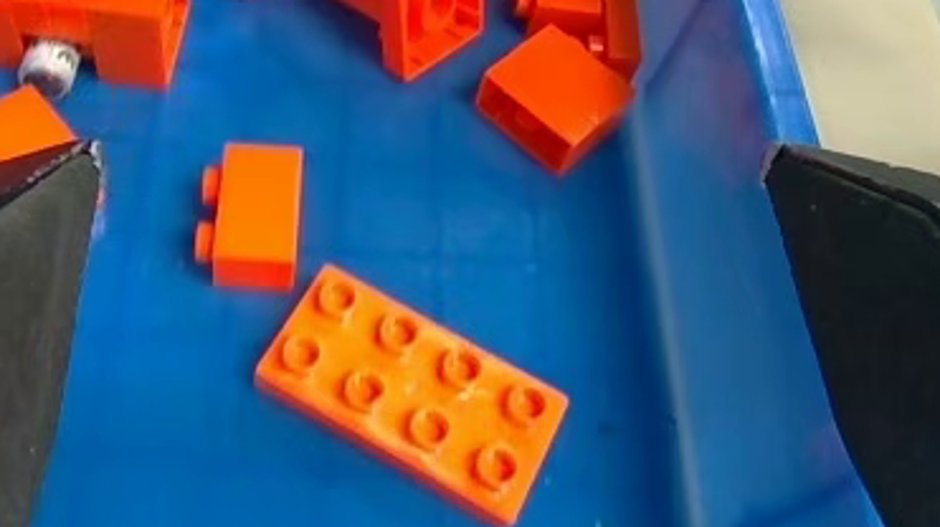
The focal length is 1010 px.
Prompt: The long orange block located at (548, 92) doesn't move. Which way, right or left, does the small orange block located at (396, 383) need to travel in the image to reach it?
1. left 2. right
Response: 2. right

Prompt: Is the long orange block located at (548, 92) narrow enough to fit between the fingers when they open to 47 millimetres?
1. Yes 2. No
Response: 1. Yes

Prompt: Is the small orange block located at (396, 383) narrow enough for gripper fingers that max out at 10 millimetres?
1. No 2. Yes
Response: 1. No

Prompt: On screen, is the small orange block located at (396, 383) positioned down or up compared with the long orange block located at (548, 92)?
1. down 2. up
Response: 1. down

